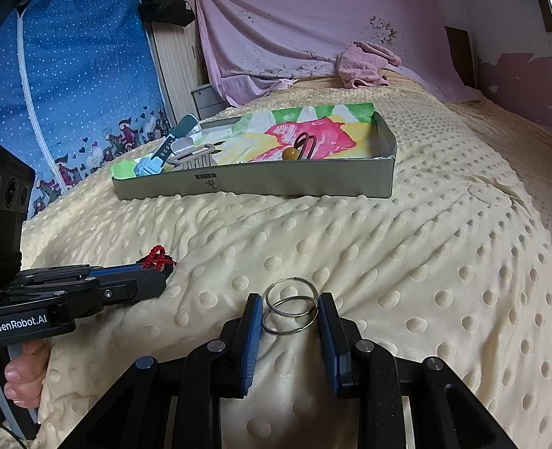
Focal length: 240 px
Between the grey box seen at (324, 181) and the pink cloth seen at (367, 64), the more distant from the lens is the pink cloth.
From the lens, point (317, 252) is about 0.141 m away.
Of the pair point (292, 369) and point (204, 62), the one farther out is point (204, 62).
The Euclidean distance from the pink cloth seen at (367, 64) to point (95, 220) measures 1.232 m.
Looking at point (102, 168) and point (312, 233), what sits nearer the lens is point (312, 233).
